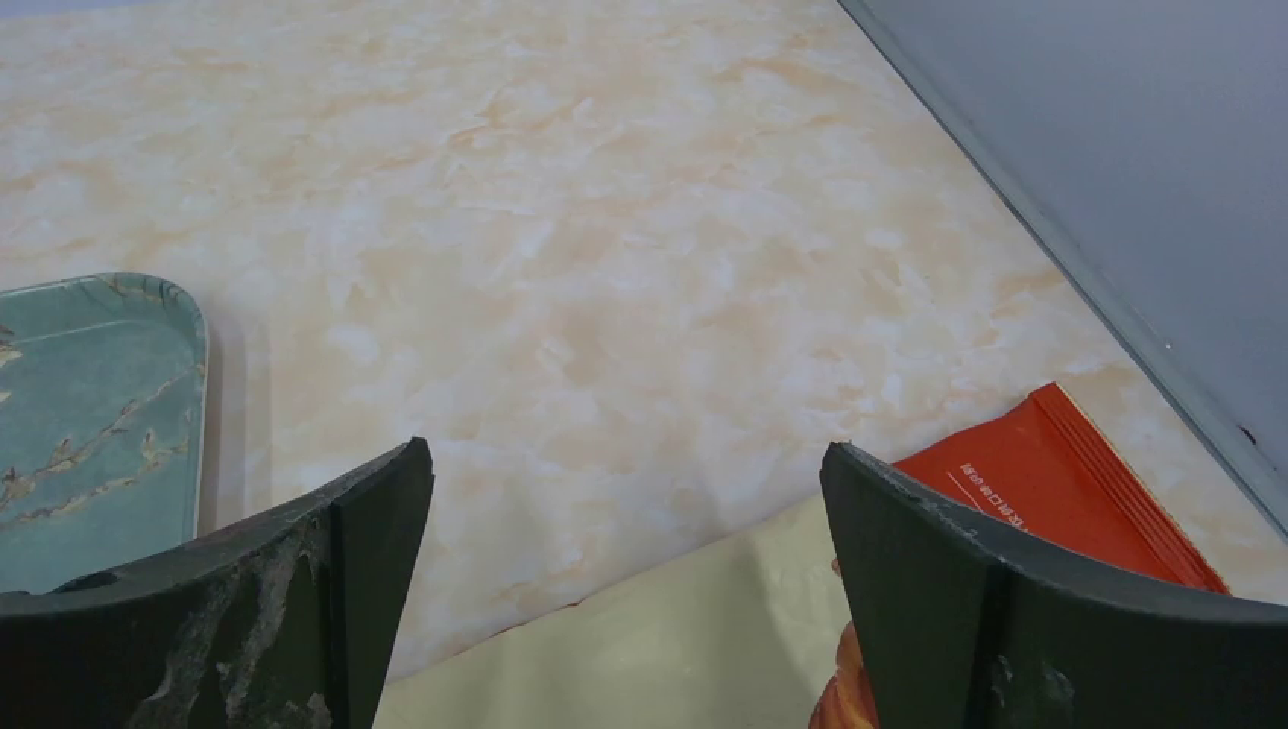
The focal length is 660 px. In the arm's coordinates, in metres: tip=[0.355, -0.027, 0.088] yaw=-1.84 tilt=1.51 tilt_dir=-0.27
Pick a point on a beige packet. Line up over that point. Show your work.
Beige packet: pixel (653, 638)
Spot straight below the gripper: (633, 574)
Error right in the image: about 0.007 m
Error up in the image: about -0.024 m
Image right, in the arm's axes = (cos(yaw), sin(yaw)) = (cos(-1.84), sin(-1.84)) = (-0.266, -0.964)
Image up, in the arm's axes = (-sin(yaw), cos(yaw)) = (0.964, -0.266)
Move = error right * image right + error up * image up = 0.007 * (-0.266, -0.964) + (-0.024) * (0.964, -0.266) = (-0.025, 0.000) m
New position = tip + move = (0.355, -0.027) + (-0.025, 0.000) = (0.330, -0.027) m
Distance to move = sqrt((-0.025)^2 + 0.000^2) = 0.025 m
Lined up to begin with (within 0.02 m)? 0.025 >= 0.02, so no
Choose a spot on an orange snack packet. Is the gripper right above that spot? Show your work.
Orange snack packet: pixel (1048, 471)
Spot straight below the gripper: (633, 574)
Error right in the image: about 0.137 m
Error up in the image: about 0.027 m
Image right, in the arm's axes = (cos(yaw), sin(yaw)) = (cos(-1.84), sin(-1.84)) = (-0.266, -0.964)
Image up, in the arm's axes = (-sin(yaw), cos(yaw)) = (0.964, -0.266)
Move = error right * image right + error up * image up = 0.137 * (-0.266, -0.964) + 0.027 * (0.964, -0.266) = (-0.010, -0.139) m
New position = tip + move = (0.355, -0.027) + (-0.010, -0.139) = (0.345, -0.166) m
Distance to move = sqrt((-0.010)^2 + (-0.139)^2) = 0.139 m
Lined up (within 0.02 m)? 0.139 >= 0.02, so no
